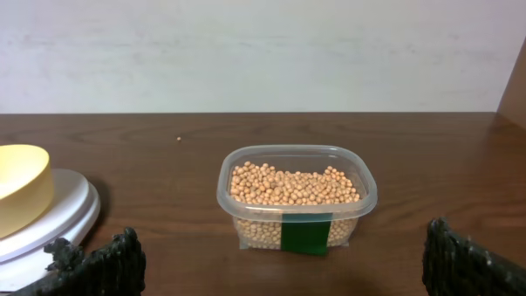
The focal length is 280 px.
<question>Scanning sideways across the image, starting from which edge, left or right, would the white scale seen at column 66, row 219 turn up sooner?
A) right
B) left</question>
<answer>B</answer>
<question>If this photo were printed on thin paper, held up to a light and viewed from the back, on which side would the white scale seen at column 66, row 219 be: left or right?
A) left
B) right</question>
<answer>B</answer>
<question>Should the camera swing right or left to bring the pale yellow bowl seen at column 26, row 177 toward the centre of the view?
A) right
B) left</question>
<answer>B</answer>
